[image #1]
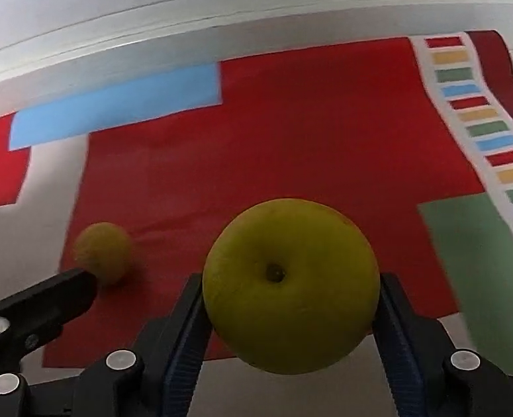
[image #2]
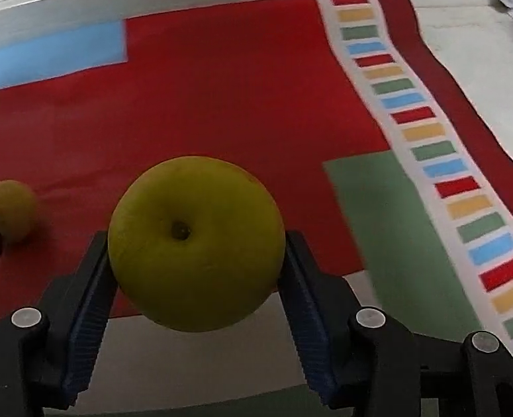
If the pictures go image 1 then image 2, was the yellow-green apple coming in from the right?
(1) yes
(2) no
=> 1
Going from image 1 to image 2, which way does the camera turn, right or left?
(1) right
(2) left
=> 1
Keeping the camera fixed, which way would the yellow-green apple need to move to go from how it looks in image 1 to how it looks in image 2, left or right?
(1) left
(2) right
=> 1
